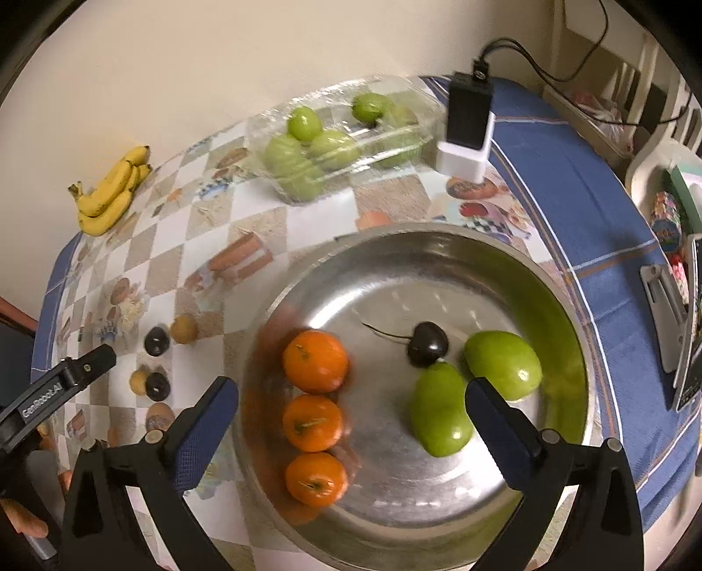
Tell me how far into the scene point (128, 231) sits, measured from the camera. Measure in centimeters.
32.1
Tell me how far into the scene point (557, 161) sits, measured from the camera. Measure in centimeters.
21.7
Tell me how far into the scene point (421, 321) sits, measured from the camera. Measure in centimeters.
18.5
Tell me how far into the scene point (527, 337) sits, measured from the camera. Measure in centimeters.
16.0
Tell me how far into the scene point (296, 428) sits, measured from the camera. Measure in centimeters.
14.4
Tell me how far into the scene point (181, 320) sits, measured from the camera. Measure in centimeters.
20.5
